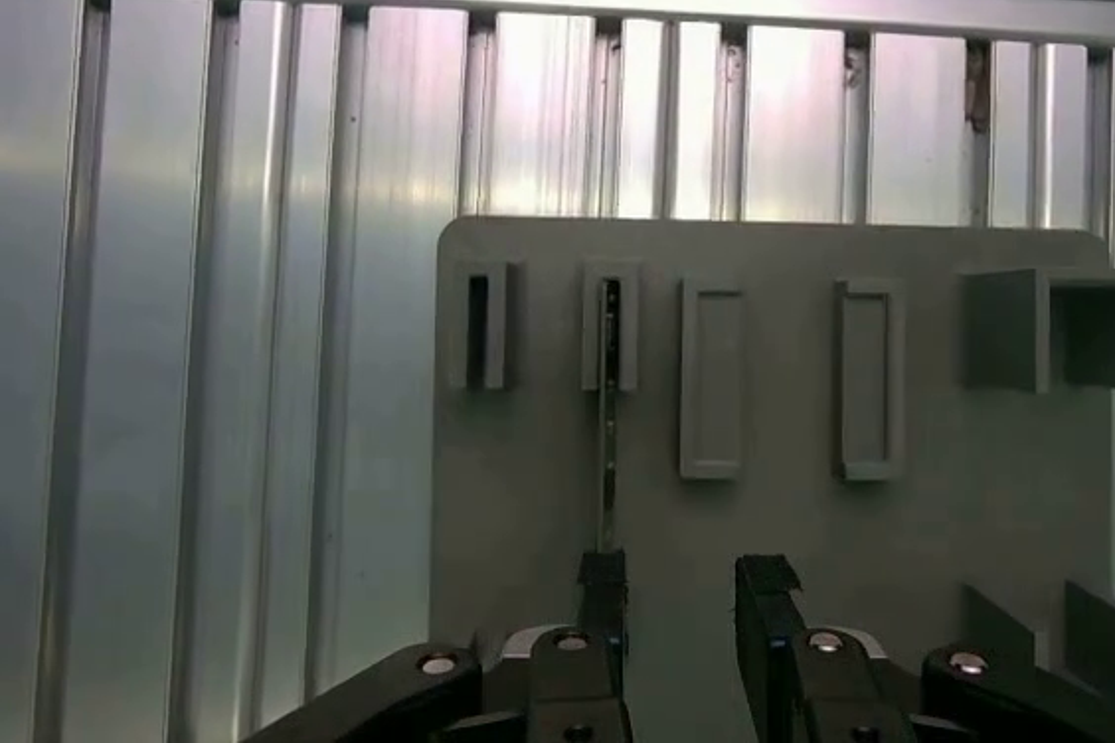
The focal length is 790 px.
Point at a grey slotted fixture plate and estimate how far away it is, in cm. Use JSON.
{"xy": [991, 496], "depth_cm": 23.7}
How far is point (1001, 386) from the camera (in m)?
0.219
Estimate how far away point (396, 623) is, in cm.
23.6
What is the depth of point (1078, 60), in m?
0.251
